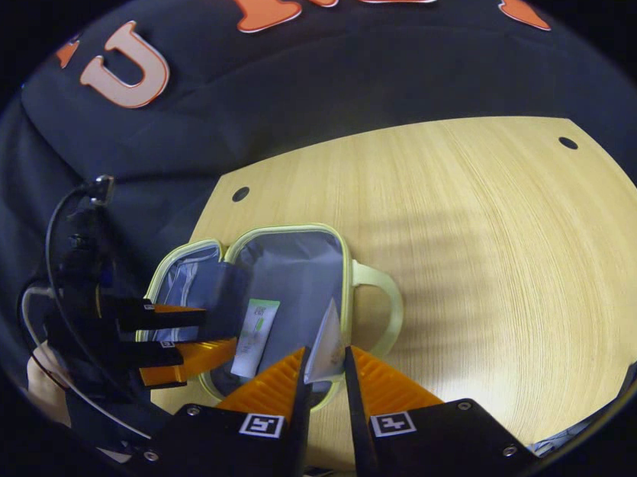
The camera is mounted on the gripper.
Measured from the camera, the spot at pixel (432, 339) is 0.263 metres away.
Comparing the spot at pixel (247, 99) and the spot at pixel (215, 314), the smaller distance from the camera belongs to the spot at pixel (215, 314).
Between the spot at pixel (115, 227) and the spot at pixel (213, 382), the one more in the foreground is the spot at pixel (213, 382).
